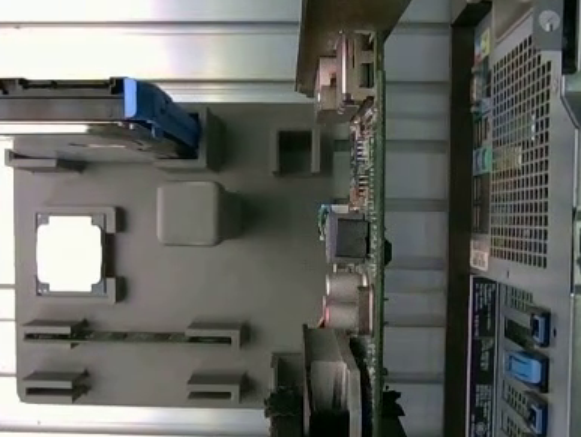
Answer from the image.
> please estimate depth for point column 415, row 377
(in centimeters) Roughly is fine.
40 centimeters or so.
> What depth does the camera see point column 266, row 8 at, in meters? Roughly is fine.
Approximately 0.41 meters.
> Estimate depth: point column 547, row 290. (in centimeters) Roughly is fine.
The camera is 26 centimeters from point column 547, row 290.
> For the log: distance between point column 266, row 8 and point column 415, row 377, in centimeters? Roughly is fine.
roughly 27 centimeters
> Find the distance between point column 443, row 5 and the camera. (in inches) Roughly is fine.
Estimated at 16 inches.
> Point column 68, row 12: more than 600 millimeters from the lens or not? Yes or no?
no
